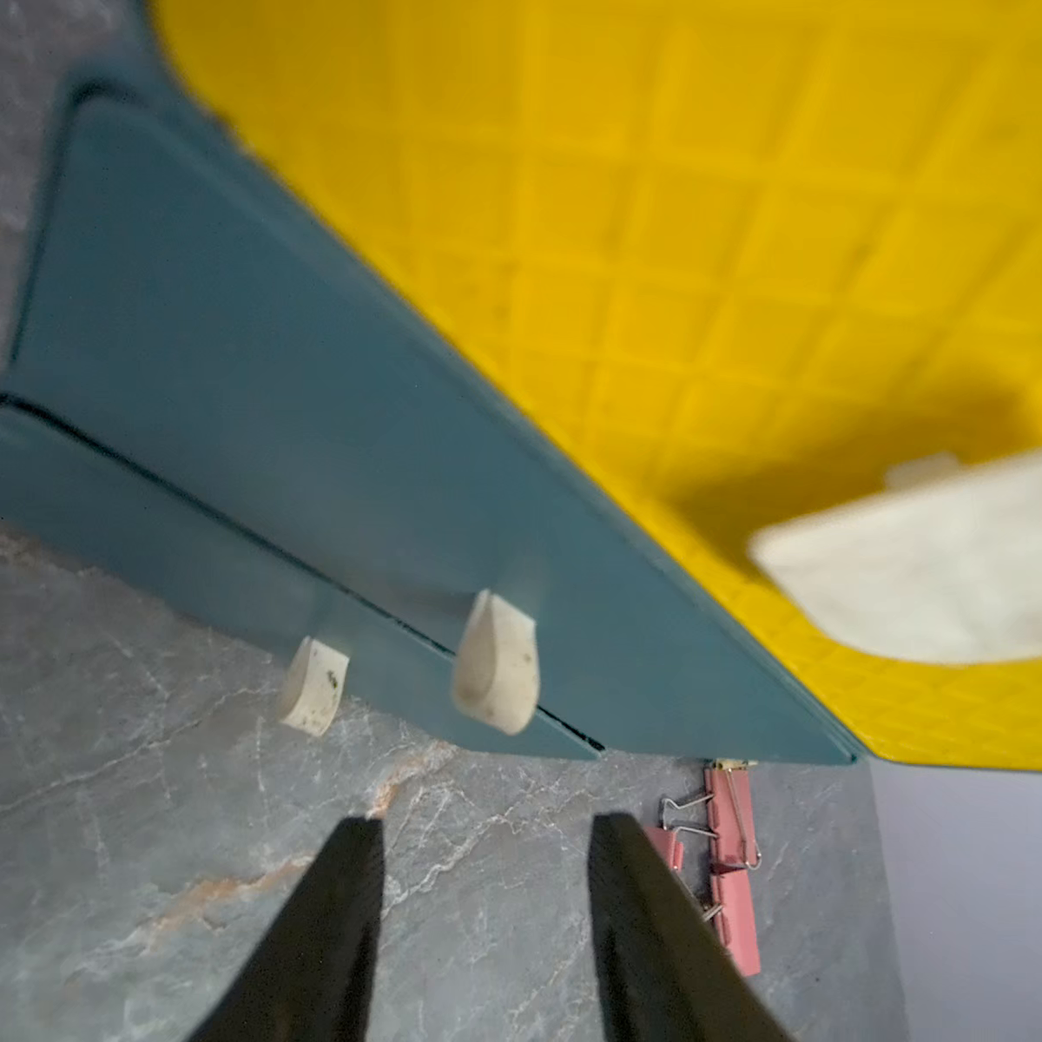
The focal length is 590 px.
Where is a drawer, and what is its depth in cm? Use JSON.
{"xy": [218, 345], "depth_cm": 7.5}
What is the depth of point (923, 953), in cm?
55.8
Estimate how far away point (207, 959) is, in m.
0.168
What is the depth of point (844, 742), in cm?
13.1
